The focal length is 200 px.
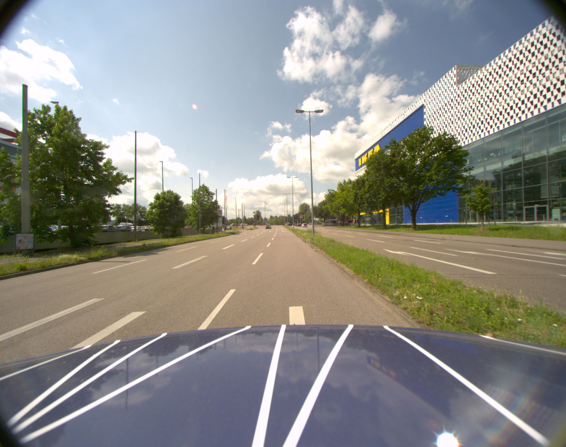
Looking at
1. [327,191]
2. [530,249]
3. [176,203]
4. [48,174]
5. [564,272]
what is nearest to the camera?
[564,272]

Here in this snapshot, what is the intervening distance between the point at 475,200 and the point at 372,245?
53.8ft

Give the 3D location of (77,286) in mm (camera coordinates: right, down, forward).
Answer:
(-6386, 1872, 6137)

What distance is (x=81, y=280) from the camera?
6907 mm

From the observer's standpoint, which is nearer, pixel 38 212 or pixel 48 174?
pixel 38 212

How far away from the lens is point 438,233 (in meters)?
22.4

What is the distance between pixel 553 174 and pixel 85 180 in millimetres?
64869

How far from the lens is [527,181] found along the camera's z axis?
123 feet

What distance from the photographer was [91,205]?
14790mm

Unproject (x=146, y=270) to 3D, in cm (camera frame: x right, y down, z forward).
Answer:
(-562, 182, 813)

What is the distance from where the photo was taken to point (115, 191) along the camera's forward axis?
15107 millimetres

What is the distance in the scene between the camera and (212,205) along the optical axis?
3962 centimetres

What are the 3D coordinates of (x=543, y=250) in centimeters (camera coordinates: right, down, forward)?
(1422, 133, 1088)

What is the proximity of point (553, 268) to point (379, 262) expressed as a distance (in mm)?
5619

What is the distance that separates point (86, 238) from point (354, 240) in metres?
21.1

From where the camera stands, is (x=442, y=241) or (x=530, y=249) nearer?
(x=530, y=249)

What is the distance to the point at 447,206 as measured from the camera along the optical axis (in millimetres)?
42866

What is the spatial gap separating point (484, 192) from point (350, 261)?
2285cm

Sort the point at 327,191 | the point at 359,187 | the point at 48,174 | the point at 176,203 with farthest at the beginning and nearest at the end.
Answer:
the point at 327,191
the point at 359,187
the point at 176,203
the point at 48,174

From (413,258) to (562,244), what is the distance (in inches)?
453

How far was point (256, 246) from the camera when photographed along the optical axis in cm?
1506

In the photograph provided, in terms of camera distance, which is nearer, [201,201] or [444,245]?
[444,245]

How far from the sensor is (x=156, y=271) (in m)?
7.76
